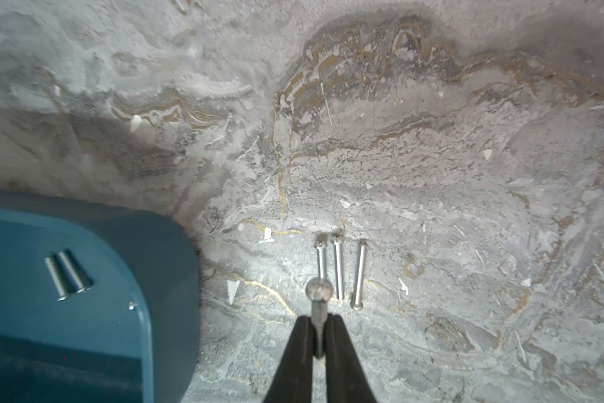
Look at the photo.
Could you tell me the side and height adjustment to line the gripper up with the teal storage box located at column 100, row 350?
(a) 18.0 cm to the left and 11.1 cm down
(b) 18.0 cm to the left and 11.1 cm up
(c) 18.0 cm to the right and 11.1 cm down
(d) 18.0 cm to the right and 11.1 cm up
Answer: a
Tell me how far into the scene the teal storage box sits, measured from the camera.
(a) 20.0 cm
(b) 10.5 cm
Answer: a
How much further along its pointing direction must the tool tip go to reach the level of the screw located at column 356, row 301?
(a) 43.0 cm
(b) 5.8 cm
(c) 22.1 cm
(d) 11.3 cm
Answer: b
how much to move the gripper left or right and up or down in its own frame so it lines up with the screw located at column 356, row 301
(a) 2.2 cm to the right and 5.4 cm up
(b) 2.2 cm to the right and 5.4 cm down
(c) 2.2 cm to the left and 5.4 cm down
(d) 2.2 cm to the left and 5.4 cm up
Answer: b
